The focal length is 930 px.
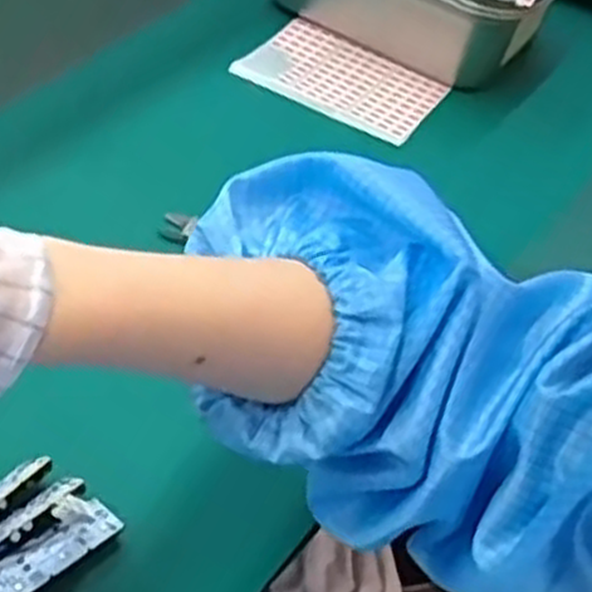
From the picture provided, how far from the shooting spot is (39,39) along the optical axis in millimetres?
879

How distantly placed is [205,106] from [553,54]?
0.30m

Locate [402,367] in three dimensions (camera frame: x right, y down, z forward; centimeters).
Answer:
(3.9, 2.7, 35.4)

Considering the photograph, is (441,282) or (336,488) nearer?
(441,282)

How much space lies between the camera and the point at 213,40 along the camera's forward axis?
82.1cm

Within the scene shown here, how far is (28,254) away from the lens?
0.948ft

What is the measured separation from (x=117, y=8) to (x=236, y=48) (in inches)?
5.99

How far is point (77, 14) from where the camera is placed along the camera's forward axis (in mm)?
894

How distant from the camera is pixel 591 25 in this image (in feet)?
2.83

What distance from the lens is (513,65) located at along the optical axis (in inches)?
31.77

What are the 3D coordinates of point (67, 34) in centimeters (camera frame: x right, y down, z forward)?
(-22.1, -25.1, 89.4)

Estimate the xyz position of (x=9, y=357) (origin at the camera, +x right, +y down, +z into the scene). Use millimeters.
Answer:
(-88, 19, 280)

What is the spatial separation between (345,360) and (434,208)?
0.239 ft

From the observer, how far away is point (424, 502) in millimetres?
367

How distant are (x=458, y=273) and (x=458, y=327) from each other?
0.067 ft

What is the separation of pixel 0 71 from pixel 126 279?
2.039 feet

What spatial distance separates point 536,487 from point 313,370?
93mm

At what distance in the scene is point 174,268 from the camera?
34.0 centimetres

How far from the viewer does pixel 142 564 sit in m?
0.44
